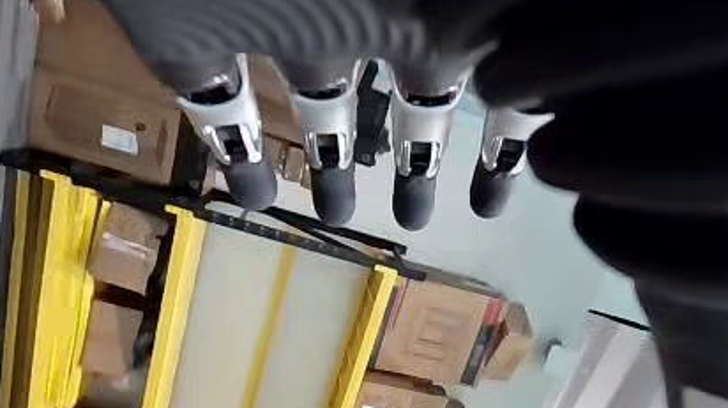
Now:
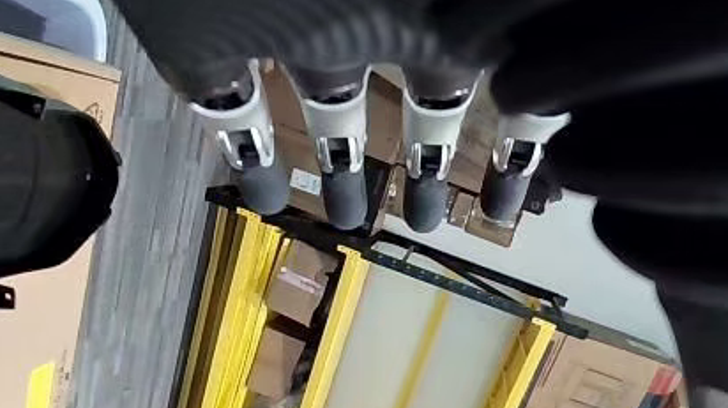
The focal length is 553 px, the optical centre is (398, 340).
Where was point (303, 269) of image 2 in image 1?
[129, 234]
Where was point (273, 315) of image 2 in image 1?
[101, 286]
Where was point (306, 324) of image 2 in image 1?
[142, 292]
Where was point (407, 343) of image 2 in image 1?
[255, 302]
